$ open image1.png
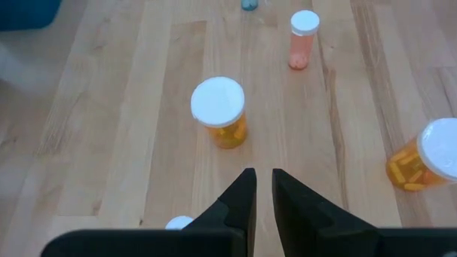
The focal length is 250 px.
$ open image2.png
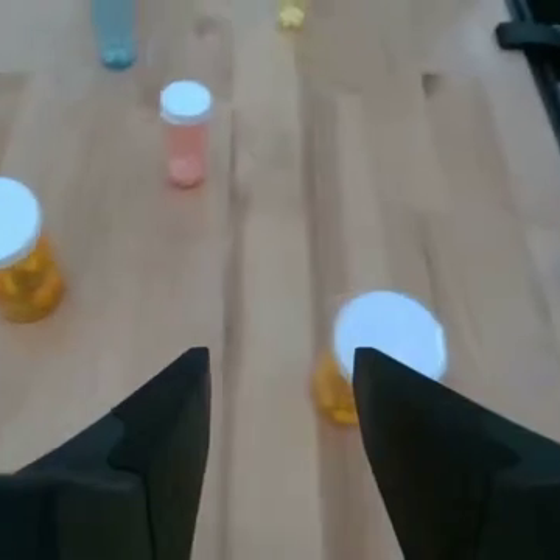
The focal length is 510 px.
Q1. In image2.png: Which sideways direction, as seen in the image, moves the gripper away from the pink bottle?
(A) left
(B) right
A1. B

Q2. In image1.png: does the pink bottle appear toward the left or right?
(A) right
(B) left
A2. A

